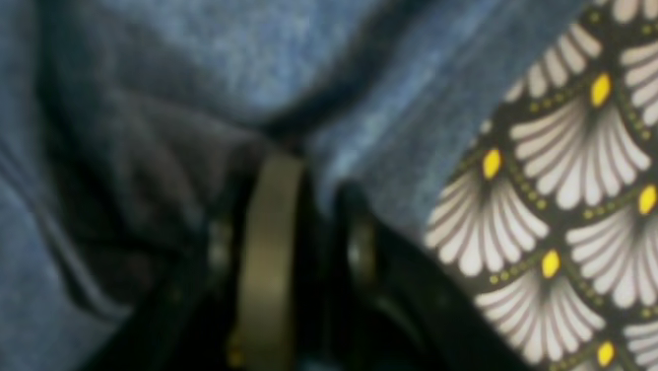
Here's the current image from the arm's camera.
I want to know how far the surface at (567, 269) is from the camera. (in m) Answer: 0.128 m.
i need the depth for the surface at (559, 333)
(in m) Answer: 0.132 m.
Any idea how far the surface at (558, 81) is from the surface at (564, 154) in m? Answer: 0.016 m.
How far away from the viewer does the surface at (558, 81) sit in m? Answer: 0.118 m.
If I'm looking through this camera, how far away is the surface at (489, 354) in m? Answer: 0.068 m.
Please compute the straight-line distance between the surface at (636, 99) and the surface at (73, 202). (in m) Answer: 0.118 m.
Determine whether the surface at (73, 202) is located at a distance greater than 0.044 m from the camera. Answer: Yep.
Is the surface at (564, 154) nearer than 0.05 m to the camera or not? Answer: Nope.
